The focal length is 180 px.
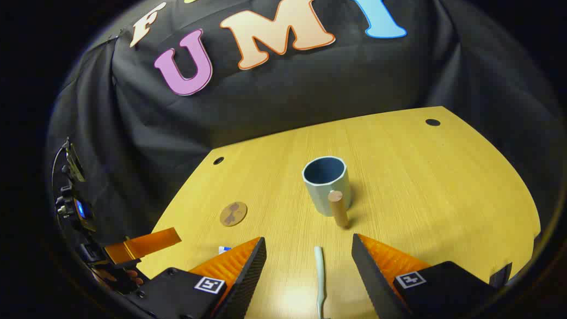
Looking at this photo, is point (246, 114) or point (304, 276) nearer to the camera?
point (304, 276)

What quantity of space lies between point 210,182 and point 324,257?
491 millimetres

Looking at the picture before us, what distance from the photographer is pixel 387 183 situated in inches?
12.47

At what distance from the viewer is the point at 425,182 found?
0.269m

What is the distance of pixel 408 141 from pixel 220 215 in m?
0.568

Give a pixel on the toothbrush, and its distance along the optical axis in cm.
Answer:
[321, 282], 19.7 cm

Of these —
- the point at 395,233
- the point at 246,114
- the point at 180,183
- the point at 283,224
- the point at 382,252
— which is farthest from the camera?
the point at 180,183

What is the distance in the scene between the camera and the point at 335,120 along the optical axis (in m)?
0.648

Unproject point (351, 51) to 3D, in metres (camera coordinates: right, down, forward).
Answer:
(0.217, -0.425, 0.459)

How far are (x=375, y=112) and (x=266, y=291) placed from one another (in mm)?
717

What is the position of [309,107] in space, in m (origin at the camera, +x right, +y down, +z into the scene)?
(0.093, -0.223, 0.629)

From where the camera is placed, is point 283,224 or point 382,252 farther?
point 283,224

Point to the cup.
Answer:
(326, 182)

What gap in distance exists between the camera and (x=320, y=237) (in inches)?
10.98

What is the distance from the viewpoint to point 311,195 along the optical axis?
0.298 meters

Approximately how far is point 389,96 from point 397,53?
0.682ft

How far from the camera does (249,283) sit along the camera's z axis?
84 mm

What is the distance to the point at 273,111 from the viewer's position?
2.171 ft

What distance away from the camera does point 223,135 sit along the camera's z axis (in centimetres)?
76.2
